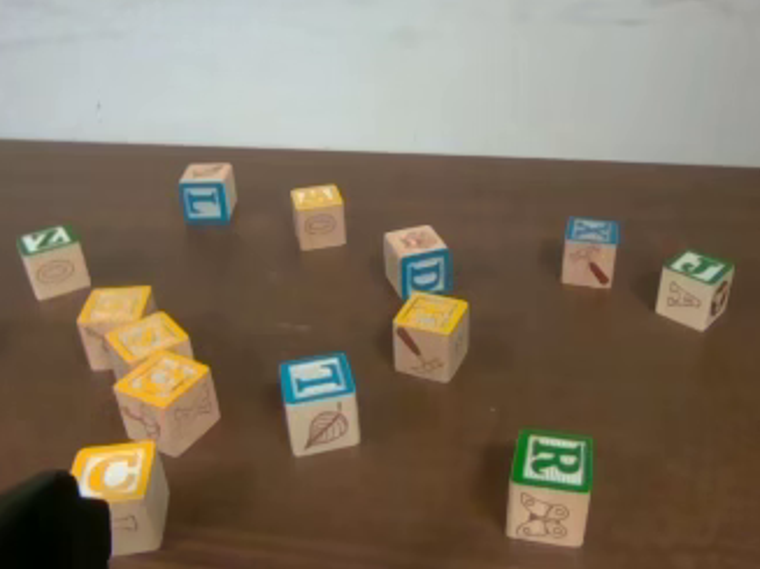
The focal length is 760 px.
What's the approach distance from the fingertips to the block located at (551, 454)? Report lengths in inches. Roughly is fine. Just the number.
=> 6
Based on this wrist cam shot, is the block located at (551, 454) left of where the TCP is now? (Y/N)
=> N.
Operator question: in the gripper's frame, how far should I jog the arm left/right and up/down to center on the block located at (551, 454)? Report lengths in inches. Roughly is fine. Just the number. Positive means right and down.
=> [1, 5]
